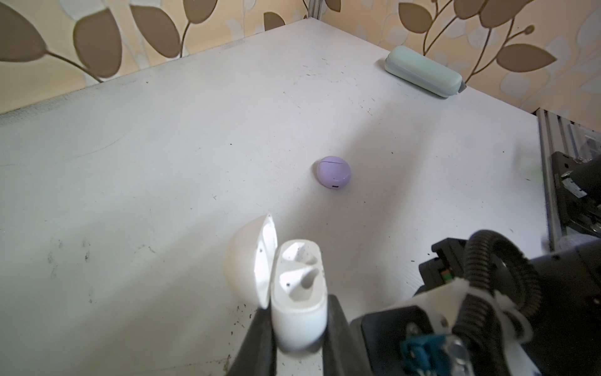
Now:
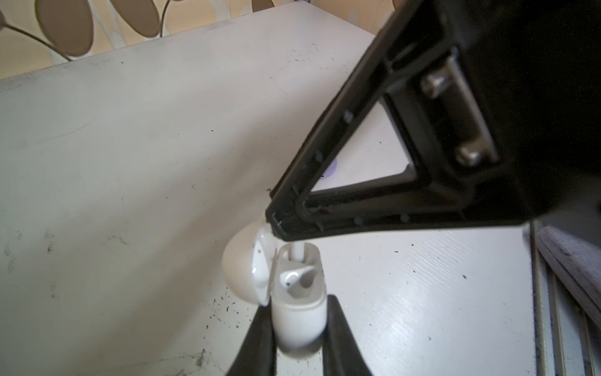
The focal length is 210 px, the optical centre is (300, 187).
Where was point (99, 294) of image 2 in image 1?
[131, 300]
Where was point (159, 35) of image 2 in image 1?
[179, 55]
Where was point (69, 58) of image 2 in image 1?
[100, 80]
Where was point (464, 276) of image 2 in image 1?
hidden
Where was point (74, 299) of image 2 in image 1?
[110, 305]
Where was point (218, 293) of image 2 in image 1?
[241, 300]
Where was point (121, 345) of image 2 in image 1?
[152, 349]
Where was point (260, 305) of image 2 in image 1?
on the gripper
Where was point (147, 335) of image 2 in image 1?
[176, 340]
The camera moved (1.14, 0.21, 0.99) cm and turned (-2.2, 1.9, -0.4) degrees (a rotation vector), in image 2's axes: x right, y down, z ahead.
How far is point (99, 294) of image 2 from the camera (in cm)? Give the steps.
Match in image 1: (131, 300)
Lens distortion: small, but non-square pixels can throw off triangulation
Depth by eye ≈ 17.9 cm
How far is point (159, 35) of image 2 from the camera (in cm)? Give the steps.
Match in image 1: (179, 55)
Lens distortion: small, but non-square pixels can throw off triangulation
Depth by eye ≈ 44.1 cm
